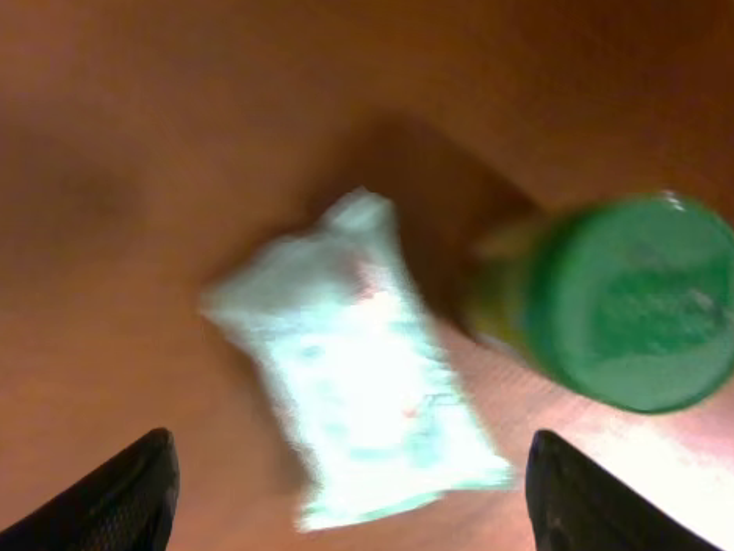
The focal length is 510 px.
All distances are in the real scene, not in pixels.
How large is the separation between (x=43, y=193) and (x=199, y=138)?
66 millimetres

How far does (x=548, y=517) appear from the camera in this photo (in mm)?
85

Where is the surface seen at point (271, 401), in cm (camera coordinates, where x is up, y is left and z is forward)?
(-5.3, 4.1, 21.4)

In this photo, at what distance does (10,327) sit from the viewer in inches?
7.76

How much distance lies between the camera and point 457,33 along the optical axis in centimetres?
22.0

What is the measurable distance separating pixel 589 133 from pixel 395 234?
100mm

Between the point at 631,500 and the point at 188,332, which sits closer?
the point at 631,500

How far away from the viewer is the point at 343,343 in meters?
0.188

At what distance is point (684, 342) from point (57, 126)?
0.235m

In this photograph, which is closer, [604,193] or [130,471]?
[130,471]

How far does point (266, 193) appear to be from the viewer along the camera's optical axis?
0.690ft

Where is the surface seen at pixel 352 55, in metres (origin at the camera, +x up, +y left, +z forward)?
(0.093, 0.006, 0.213)

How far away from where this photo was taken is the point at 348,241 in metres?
0.200

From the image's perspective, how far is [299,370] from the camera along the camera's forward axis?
18.7 centimetres

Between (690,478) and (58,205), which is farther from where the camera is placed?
(690,478)

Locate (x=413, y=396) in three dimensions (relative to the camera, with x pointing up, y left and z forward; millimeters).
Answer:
(-46, -18, 194)

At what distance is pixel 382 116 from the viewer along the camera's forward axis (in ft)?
0.710

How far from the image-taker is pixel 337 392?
18.8 cm

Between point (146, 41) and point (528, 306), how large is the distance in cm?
17.9

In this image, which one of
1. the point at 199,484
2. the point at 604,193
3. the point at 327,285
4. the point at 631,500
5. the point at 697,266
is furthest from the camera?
the point at 604,193

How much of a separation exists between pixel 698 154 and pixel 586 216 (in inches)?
5.33

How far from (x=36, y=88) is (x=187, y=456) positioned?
161 millimetres

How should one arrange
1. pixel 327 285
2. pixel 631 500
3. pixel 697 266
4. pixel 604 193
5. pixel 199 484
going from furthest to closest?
pixel 604 193, pixel 199 484, pixel 327 285, pixel 697 266, pixel 631 500
